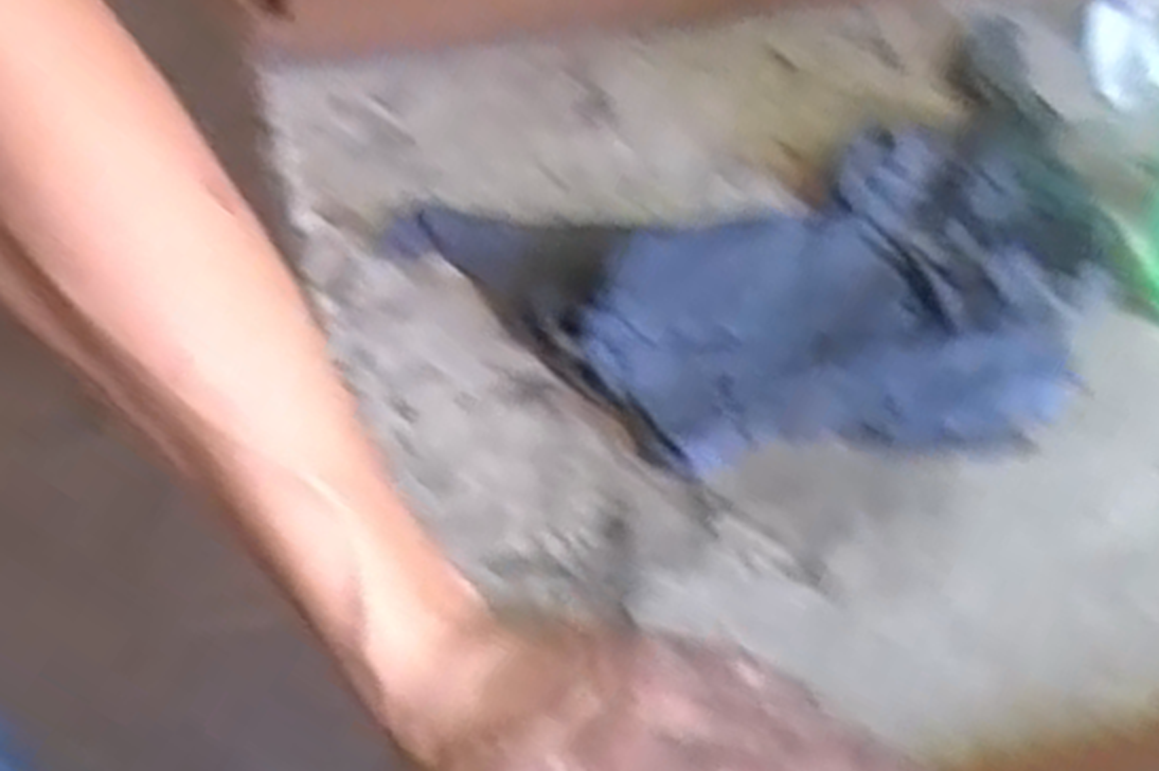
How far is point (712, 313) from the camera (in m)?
0.610
